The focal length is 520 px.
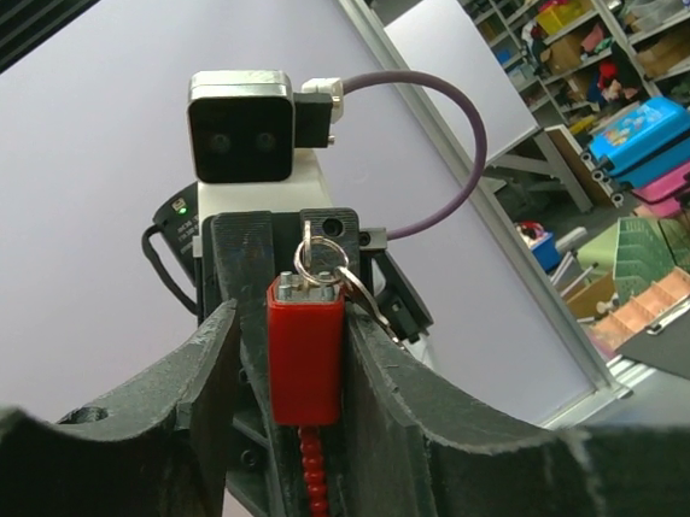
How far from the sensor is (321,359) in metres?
0.121

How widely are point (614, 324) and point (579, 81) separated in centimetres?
442.0

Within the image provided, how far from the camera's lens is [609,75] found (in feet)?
16.433

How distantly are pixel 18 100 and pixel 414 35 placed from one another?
330.6 cm

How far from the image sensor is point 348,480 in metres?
0.099

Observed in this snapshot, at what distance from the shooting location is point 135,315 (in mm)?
771

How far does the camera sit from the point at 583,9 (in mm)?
4935

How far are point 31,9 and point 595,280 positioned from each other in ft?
9.590

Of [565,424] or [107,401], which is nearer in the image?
[107,401]

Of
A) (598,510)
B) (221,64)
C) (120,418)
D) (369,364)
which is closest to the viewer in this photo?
(598,510)

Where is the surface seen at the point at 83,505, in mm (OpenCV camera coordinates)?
(-20, 19, 38)

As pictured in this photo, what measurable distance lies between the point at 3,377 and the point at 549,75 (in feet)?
19.821

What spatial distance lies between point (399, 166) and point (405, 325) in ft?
1.065

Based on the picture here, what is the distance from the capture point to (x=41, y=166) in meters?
0.737

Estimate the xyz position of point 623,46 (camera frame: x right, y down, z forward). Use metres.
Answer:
(2.341, -1.801, 4.593)

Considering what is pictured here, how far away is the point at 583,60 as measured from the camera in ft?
17.100

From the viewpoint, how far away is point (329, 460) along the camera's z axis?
13.0cm

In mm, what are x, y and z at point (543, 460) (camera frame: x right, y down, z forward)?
(13, 13, 36)

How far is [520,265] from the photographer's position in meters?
0.816

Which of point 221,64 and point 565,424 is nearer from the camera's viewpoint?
point 221,64

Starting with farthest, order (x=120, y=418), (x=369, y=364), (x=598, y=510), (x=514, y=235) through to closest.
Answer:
(x=514, y=235)
(x=369, y=364)
(x=120, y=418)
(x=598, y=510)

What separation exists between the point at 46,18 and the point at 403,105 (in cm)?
258.5
